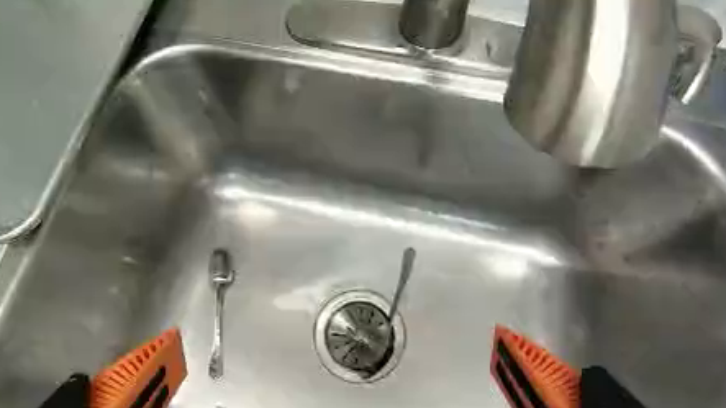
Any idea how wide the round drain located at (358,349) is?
Roughly 11.0 centimeters.
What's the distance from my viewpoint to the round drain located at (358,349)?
Roughly 47.2 centimeters.
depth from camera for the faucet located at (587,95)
Roughly 12.0 centimeters.
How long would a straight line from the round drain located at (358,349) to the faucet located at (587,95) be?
Roughly 39.5 centimeters.
